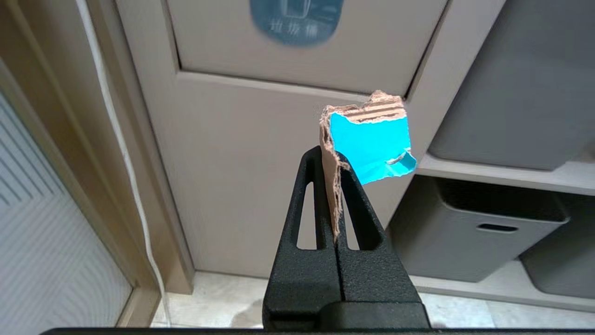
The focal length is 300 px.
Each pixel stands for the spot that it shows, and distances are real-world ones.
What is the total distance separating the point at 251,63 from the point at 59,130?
0.808 ft

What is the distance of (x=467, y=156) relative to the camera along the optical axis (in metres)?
0.486

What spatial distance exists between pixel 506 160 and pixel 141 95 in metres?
0.562

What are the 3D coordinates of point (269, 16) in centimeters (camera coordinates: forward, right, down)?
(33.4, -3.0, -17.2)

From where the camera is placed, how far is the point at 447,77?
35.9cm

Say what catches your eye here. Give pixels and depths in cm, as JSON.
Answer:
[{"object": "torn scrap", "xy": [367, 140], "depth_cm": 13.4}, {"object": "built-in trash bin", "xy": [297, 51], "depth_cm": 36.5}]

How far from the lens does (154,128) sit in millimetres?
450

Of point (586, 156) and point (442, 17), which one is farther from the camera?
point (586, 156)

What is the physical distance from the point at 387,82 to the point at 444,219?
0.354 meters

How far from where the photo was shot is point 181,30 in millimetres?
355

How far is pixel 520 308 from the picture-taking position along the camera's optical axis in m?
0.798

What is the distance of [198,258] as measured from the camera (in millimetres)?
748

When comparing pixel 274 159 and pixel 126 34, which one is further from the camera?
pixel 274 159

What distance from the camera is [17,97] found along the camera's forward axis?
0.315 m

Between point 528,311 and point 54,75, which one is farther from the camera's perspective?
point 528,311

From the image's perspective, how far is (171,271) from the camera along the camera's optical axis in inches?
27.58

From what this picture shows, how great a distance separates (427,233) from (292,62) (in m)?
0.484

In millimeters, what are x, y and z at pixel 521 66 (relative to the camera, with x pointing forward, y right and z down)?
(367, 275, -128)
